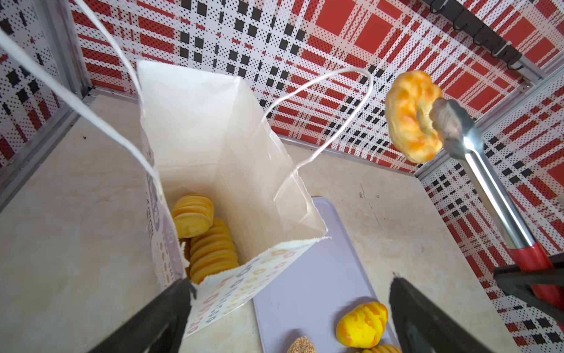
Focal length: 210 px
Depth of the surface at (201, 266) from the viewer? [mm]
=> 305 millimetres.
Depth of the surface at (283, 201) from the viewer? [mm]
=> 223 millimetres.
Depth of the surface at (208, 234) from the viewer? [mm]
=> 343 millimetres.
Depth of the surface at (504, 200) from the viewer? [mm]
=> 231 millimetres.
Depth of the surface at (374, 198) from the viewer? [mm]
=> 675 millimetres.
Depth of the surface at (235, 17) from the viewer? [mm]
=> 461 millimetres.
